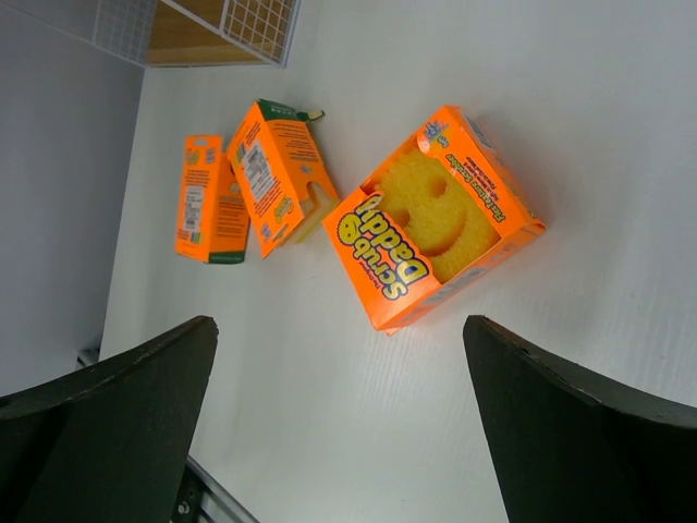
1. How far must I translate sideways so my jaws align with the smiley-face pack? Round it. Reply in plain English.
Maybe 0.06m to the right.
2. Does the TCP fall short of the smiley-face pack after 0.06m along its heading? Write 1 for yes and 0 for no.
1
